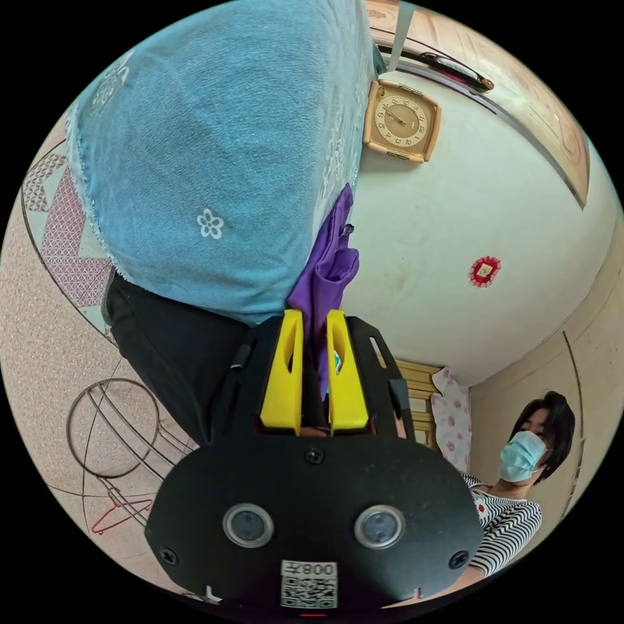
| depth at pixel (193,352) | 191mm |
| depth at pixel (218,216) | 106mm |
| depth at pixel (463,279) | 1147mm |
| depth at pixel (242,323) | 237mm |
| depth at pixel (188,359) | 186mm |
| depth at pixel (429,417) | 1681mm |
